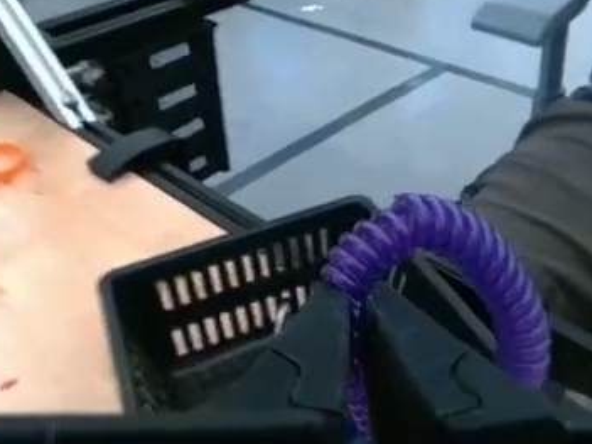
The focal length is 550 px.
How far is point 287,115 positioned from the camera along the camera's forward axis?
2.164m

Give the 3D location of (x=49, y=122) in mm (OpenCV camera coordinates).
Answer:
(-184, -75, 410)

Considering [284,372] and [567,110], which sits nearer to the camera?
[284,372]

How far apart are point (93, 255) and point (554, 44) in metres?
0.747

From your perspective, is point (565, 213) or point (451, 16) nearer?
point (565, 213)

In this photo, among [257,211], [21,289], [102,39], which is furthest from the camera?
[257,211]

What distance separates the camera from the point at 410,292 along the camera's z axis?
0.207m

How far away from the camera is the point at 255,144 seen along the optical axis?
201.0 centimetres

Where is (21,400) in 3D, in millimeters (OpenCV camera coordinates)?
(-114, 74, 227)

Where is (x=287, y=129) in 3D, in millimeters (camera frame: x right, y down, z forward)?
(-31, -354, 2082)

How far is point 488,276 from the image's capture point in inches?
4.07

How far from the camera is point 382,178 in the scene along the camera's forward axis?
180.4cm

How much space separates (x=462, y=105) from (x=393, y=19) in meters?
0.983

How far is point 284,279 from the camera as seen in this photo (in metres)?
0.233

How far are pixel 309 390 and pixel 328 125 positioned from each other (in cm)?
205.6

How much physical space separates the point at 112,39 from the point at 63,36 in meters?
0.042

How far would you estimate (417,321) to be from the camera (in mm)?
86

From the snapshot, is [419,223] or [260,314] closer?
[419,223]

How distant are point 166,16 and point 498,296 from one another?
20.11 inches

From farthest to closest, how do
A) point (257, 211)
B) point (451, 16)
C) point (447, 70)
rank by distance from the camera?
point (451, 16), point (447, 70), point (257, 211)

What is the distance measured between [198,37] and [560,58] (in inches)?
21.76

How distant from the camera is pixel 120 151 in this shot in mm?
359

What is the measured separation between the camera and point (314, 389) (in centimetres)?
6.5
